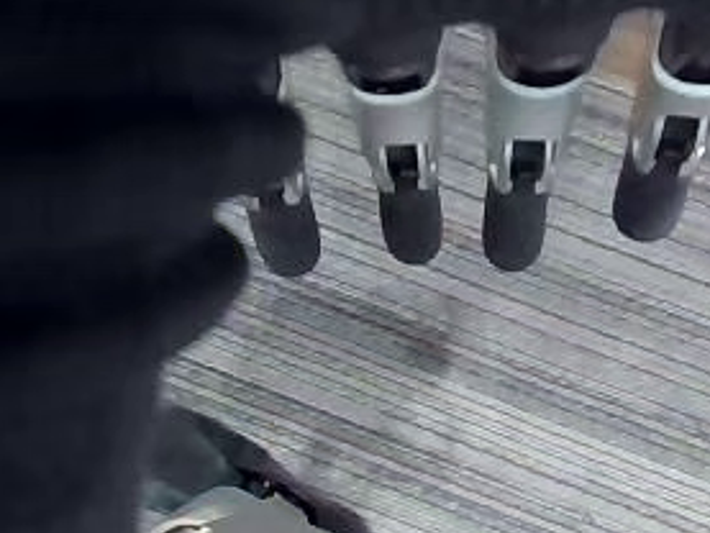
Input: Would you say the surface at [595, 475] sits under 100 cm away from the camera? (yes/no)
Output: yes
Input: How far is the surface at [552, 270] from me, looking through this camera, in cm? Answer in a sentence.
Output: The camera sees the surface at [552, 270] at a depth of 56.4 cm.
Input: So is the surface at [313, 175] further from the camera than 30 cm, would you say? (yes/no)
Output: yes
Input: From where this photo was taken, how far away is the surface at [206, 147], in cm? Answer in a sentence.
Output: The depth of the surface at [206, 147] is 6.3 cm.
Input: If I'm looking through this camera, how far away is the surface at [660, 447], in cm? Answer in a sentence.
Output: The z-distance from the camera to the surface at [660, 447] is 52.5 cm.
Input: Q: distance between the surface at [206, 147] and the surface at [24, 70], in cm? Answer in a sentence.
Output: distance from the surface at [206, 147] to the surface at [24, 70] is roughly 1.4 cm
